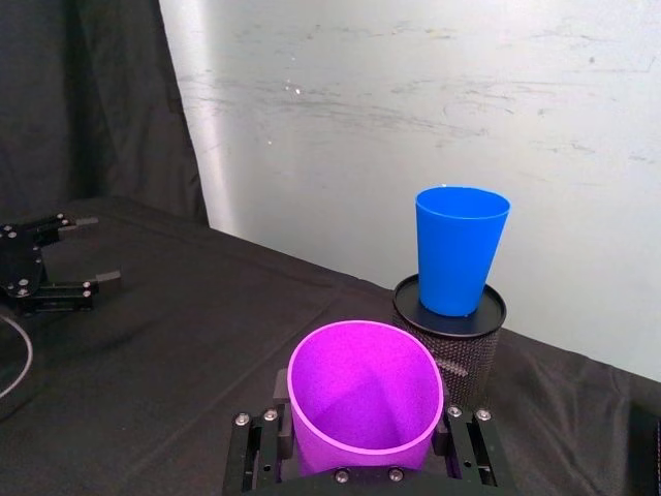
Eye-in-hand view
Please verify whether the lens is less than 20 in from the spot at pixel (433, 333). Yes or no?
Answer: yes
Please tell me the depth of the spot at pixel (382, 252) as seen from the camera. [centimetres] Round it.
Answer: 85 cm
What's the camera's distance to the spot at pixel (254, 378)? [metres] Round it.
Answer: 0.37 m
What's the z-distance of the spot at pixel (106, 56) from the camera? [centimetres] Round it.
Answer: 78 cm
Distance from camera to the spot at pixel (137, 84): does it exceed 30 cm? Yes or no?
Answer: yes
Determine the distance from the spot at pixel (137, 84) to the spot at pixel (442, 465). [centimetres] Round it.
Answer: 87 cm
